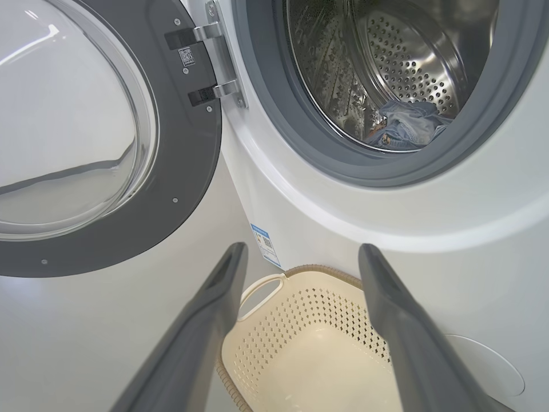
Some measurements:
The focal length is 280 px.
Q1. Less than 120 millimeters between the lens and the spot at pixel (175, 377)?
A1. Yes.

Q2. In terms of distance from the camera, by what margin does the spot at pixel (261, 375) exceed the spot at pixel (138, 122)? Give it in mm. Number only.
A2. 73

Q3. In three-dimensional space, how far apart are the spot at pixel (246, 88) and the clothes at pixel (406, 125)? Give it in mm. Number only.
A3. 243

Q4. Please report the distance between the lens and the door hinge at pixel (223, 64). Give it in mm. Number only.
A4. 428

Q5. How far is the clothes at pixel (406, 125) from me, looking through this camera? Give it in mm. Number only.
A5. 398

